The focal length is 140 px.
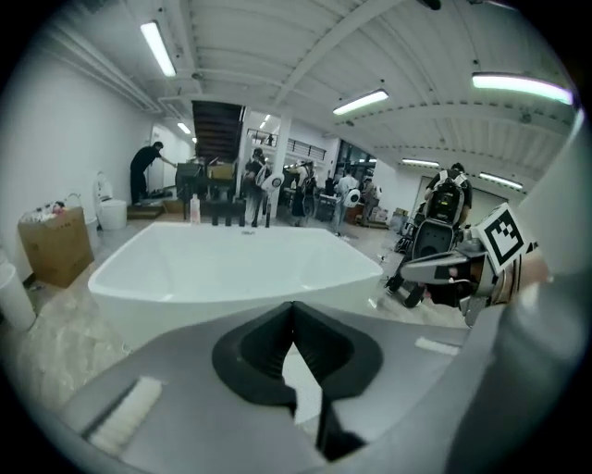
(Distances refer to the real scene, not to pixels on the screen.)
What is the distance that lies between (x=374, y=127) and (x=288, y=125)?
2324 mm

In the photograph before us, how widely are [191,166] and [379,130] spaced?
4.984 m

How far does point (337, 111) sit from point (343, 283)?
325.1 cm

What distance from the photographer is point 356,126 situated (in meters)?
3.169

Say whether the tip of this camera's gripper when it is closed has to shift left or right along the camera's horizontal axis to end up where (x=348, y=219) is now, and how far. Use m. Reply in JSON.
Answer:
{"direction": "right", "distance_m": 2.170}

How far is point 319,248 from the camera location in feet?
4.080

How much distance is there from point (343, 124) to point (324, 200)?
239.2 cm

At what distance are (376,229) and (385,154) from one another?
10.106ft

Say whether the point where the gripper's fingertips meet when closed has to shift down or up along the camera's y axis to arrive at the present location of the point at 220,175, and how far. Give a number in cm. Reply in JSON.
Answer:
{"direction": "up", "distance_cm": 139.7}

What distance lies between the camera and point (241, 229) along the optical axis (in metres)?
1.012

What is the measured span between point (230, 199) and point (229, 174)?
593mm

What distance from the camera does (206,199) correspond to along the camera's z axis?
2822mm

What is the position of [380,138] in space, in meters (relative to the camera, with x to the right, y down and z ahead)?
(2.778, -3.010, 3.418)

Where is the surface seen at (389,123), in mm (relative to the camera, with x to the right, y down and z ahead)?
(2387, -2704, 2439)

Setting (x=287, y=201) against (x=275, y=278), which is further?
(x=287, y=201)

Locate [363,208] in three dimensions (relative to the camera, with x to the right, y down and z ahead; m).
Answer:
(2.647, -0.951, 4.736)

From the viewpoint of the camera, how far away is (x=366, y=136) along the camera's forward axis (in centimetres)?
361.5

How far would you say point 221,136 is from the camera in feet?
11.545

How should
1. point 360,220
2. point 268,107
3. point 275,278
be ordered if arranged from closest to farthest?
point 275,278 < point 268,107 < point 360,220

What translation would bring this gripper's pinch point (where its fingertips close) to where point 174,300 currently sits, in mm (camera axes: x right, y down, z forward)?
(-389, 161, 241)

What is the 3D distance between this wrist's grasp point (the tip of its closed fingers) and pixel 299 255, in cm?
111.3

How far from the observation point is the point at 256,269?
108.4 cm

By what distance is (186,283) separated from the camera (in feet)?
2.895

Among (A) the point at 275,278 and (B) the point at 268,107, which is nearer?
(A) the point at 275,278

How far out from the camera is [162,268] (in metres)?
0.748

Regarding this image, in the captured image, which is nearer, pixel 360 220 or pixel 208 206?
pixel 208 206

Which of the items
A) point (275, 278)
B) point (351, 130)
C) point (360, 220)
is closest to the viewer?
point (275, 278)
